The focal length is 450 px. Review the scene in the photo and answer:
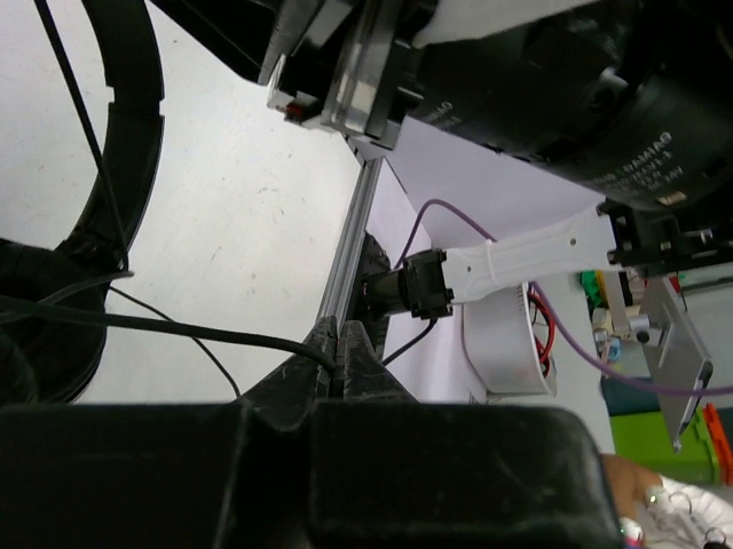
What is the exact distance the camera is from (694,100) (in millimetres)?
114

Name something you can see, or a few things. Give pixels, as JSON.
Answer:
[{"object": "cord", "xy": [173, 329]}]

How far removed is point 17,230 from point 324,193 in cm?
38.5

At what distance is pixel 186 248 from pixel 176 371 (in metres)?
0.104

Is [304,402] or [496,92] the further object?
[496,92]

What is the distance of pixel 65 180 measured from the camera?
0.306 metres

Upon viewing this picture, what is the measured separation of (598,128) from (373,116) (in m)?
0.074

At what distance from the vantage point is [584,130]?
0.388 feet

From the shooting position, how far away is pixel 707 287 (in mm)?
2485

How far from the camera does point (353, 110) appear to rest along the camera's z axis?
7.5 cm

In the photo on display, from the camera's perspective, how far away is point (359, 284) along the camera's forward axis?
2.037ft

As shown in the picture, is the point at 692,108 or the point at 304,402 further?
the point at 692,108

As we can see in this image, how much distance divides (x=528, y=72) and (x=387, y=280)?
0.511 meters

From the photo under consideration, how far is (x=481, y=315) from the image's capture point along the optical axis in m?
0.988

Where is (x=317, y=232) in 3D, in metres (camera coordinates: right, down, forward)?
(-0.051, -0.059, 0.577)

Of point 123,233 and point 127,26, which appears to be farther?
point 123,233

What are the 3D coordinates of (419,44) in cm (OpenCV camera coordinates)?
(1.1, -4.0, 7.6)

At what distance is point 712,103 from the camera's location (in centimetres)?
11.6
